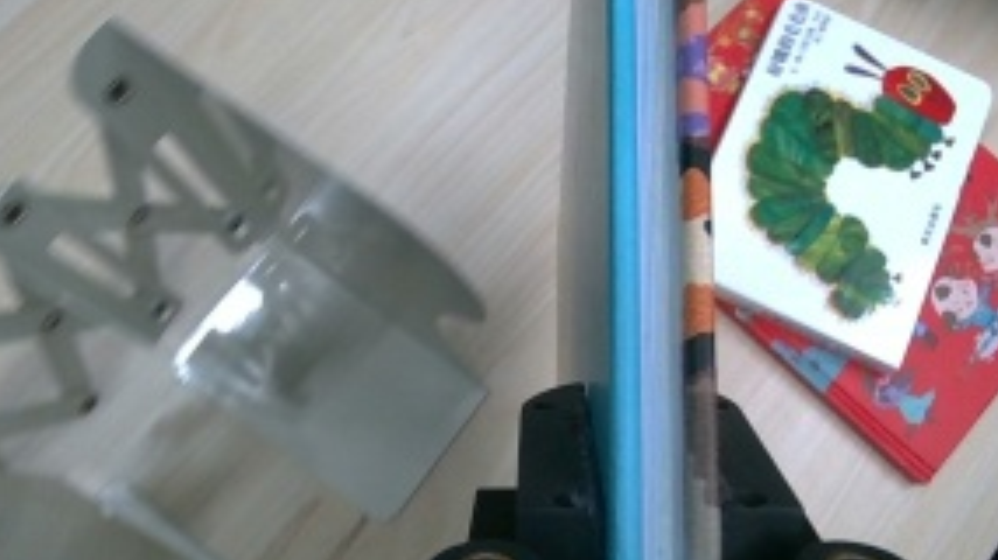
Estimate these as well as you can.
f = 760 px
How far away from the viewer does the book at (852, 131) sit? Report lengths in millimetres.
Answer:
401 millimeters
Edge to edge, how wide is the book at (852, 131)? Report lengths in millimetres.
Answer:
126 millimeters
